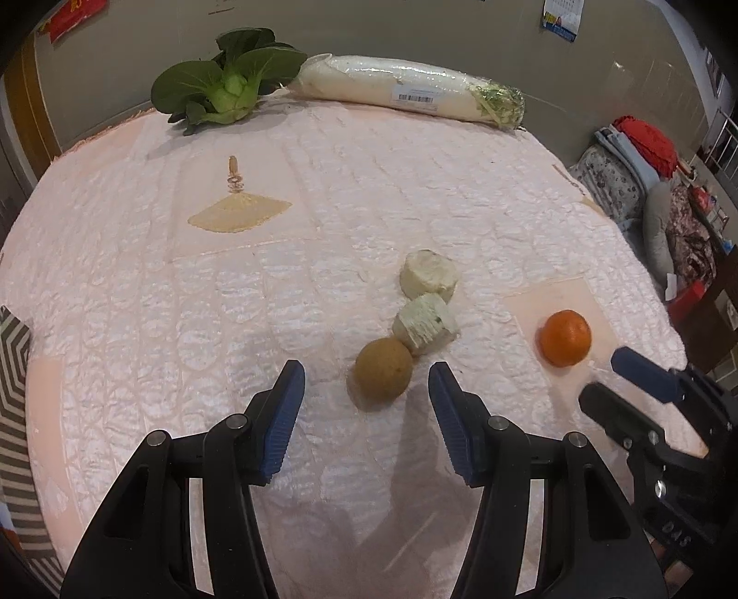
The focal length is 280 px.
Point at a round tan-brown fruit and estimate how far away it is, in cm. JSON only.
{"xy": [383, 371], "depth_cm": 11.5}
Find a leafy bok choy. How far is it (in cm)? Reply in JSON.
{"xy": [221, 90], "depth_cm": 21.0}
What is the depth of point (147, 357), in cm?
11.9
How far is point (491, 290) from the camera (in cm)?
16.9
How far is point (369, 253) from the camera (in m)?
0.17
